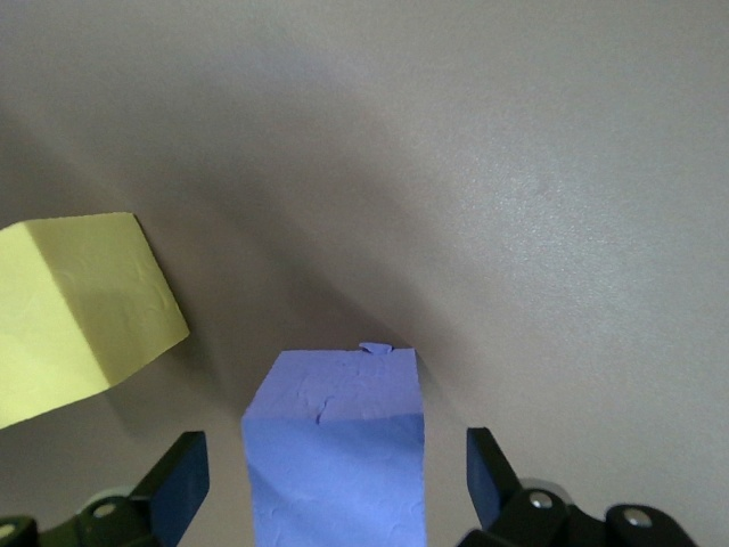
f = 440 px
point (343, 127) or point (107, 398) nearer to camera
point (343, 127)
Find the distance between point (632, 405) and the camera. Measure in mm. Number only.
192
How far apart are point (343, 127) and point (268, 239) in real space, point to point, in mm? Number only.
58
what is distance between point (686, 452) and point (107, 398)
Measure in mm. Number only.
273
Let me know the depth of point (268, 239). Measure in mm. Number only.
193
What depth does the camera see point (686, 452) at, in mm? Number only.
194
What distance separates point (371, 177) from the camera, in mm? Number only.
183
